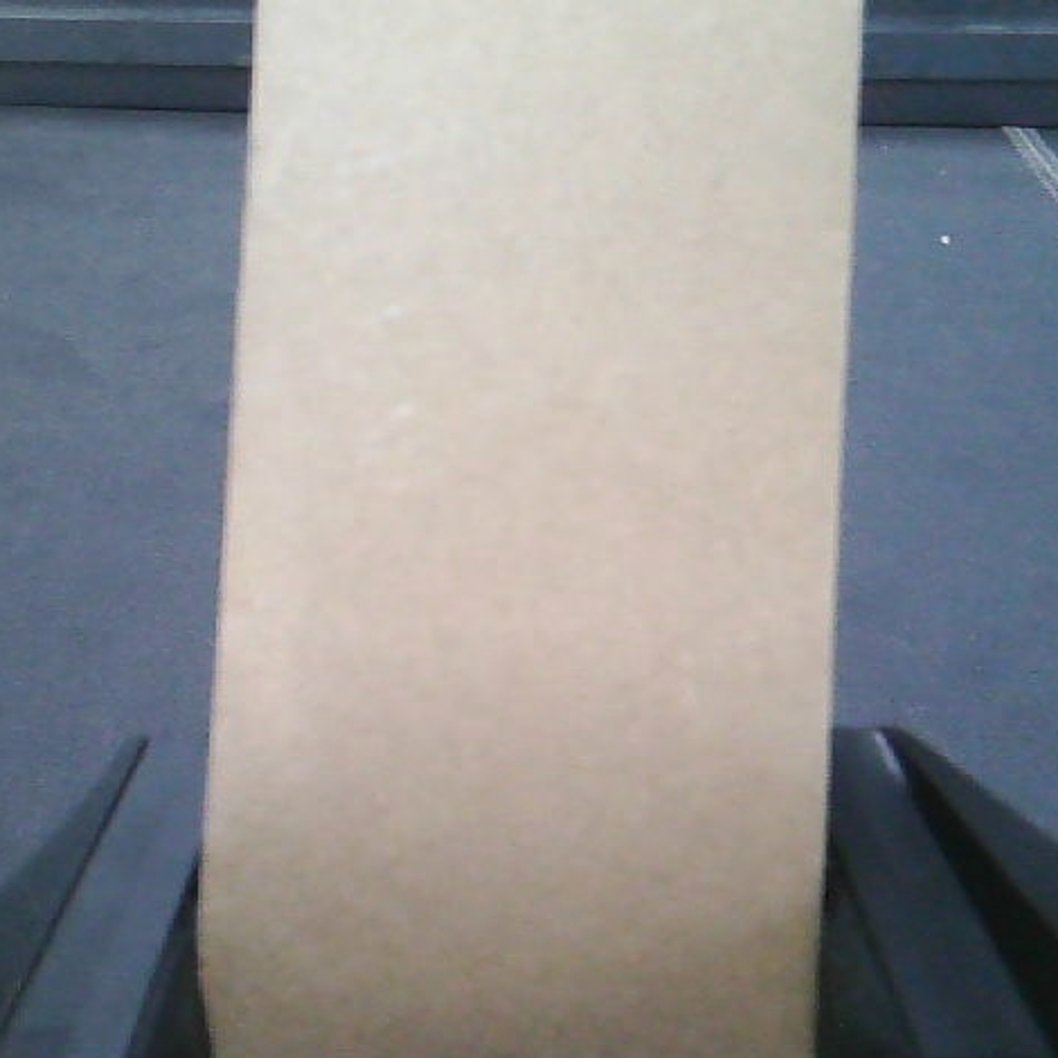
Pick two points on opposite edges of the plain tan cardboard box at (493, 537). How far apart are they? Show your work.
True size ~ 4.7 cm
Edge pixels: (226, 526), (836, 553)
Size in pixels = sqrt((836 - 226)**2 + (553 - 526)**2) = 611 px
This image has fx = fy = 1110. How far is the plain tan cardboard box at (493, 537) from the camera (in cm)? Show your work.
Depth = focal length * true size / size in pixels = 1110 * 4.7 / 611 = 8.5 cm
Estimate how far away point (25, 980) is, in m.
0.076
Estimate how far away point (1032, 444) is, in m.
0.657
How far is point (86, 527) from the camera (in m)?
0.603
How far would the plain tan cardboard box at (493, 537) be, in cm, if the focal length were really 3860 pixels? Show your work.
Depth = focal length * true size / size in pixels = 3860 * 4.7 / 611 = 29.7 cm
